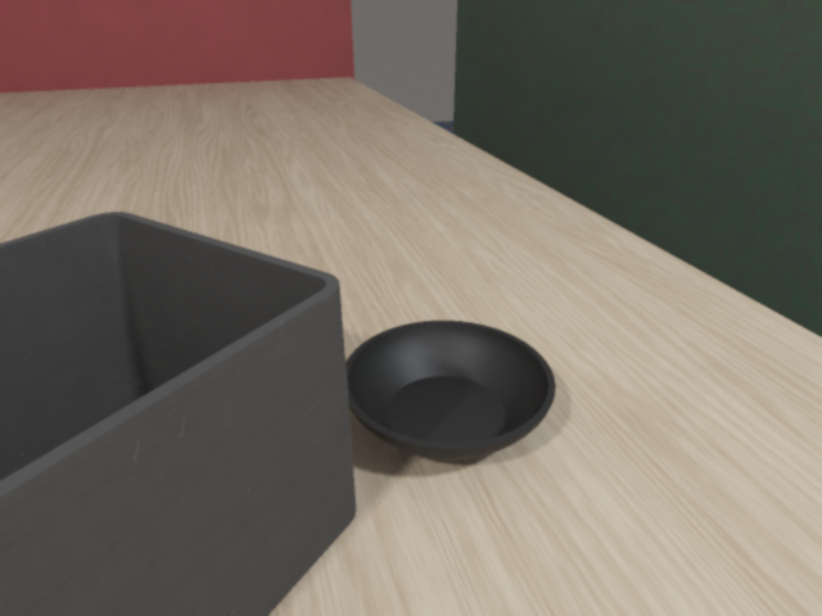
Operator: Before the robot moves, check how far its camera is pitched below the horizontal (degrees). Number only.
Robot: 29
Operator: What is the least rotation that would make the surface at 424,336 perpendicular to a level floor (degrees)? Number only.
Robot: 30
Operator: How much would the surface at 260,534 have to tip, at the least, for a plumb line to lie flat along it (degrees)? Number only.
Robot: 0
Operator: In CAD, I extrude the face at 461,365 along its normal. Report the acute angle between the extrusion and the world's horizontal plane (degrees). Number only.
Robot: 48
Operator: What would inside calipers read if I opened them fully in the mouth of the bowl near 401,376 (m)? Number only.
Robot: 0.089
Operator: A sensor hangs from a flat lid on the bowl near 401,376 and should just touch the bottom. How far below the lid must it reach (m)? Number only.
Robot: 0.022
